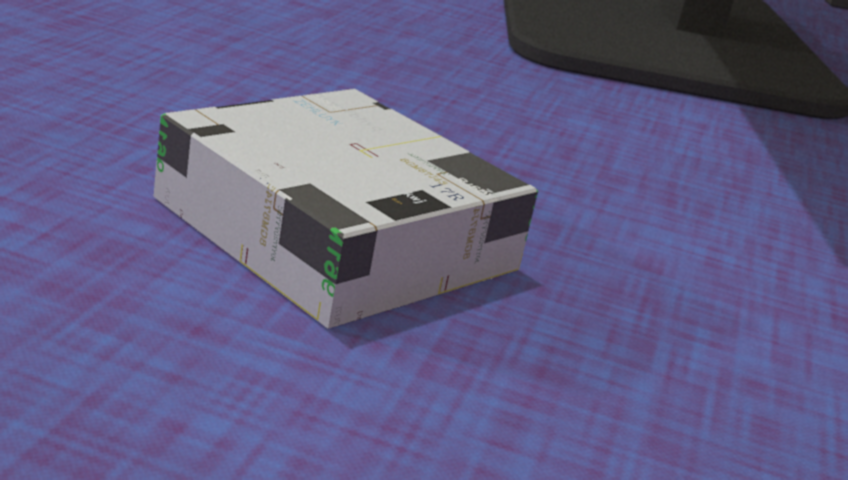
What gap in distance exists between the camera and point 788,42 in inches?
24.74

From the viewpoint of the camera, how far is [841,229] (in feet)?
1.376

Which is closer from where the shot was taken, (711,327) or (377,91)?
(711,327)

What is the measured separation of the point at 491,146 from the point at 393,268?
0.142 metres

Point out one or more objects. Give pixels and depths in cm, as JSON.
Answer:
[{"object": "box", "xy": [341, 201], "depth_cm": 29.6}]

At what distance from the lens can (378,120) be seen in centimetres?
35.4

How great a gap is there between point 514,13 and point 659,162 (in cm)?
15.9

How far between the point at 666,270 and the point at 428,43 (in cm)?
21.6

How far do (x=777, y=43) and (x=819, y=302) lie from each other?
0.978ft

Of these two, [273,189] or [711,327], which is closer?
[273,189]

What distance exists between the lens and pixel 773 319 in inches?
13.51

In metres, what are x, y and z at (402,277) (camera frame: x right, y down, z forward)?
(-0.006, 0.010, 0.303)

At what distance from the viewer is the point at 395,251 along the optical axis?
0.296 metres

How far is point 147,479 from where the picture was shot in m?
0.228

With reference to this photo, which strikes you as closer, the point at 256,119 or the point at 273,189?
the point at 273,189

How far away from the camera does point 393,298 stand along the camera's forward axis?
0.304m

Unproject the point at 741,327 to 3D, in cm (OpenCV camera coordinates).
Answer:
(9.2, 2.5, 33.5)

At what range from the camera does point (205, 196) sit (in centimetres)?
31.9
